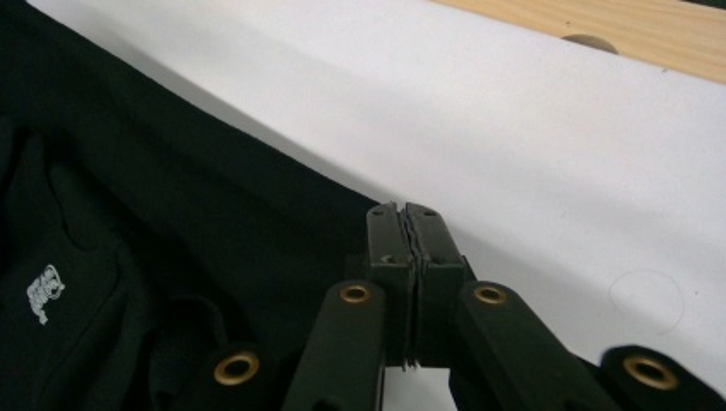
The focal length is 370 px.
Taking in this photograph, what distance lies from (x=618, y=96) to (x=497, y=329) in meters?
0.23

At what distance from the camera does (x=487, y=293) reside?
74 millimetres

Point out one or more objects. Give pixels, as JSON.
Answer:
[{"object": "cloth", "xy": [173, 196]}, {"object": "logo", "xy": [41, 291]}]

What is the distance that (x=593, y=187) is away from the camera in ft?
0.67

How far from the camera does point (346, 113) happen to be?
261 millimetres

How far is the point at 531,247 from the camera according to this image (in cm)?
19.5

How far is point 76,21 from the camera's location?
0.39m

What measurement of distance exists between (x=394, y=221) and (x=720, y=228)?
183 mm

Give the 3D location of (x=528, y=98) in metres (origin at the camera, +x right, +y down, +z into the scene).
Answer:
(0.107, -0.069, 0.239)

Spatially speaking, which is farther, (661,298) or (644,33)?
(644,33)

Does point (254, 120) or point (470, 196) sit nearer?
point (470, 196)

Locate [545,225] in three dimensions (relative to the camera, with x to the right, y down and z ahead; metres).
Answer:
(0.098, 0.011, 0.199)

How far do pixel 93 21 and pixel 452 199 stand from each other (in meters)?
0.42

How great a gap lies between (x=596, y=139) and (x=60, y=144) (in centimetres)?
37.1

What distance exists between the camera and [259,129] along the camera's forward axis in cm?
26.8

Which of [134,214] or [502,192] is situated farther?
[134,214]

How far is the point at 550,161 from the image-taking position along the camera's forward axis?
21.6cm

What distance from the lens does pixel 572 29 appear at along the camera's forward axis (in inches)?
11.32
